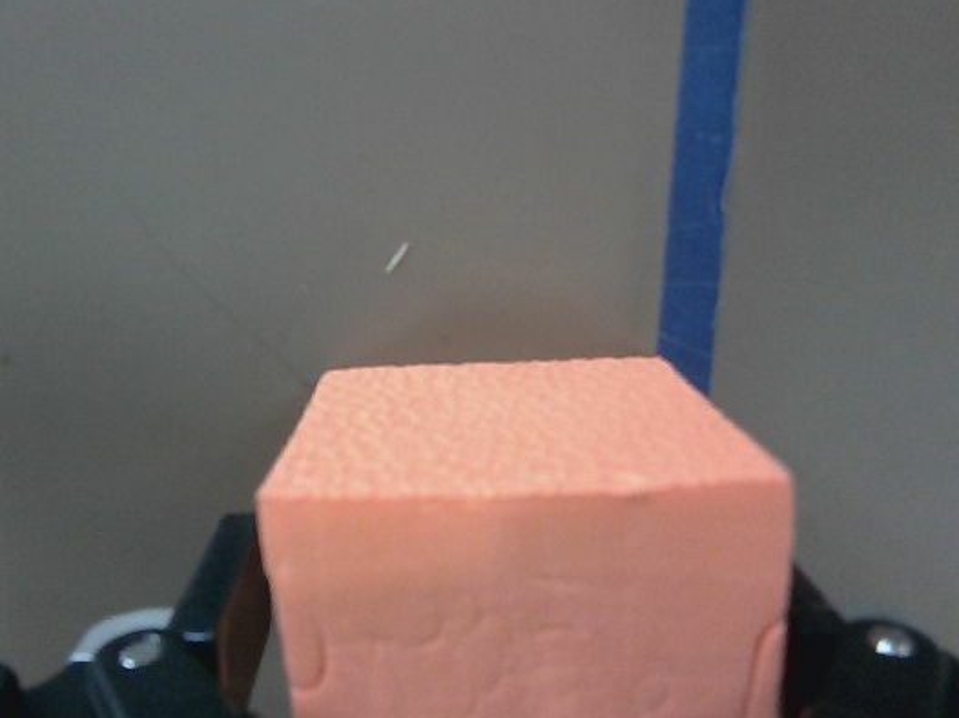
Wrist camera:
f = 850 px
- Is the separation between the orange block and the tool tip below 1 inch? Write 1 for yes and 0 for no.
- 0
